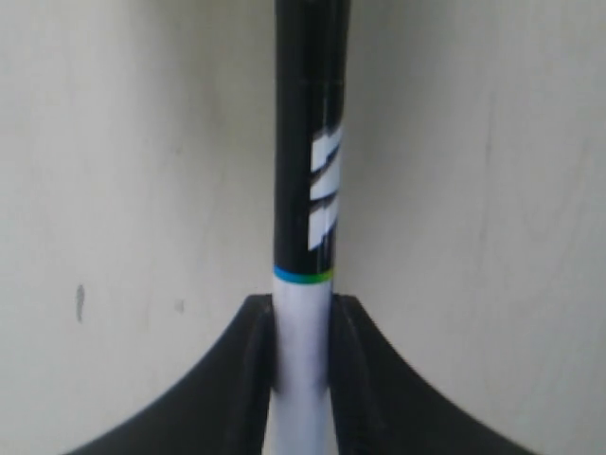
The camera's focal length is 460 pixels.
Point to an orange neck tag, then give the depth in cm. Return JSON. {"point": null, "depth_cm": null}
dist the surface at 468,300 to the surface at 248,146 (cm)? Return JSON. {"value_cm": 8.5}
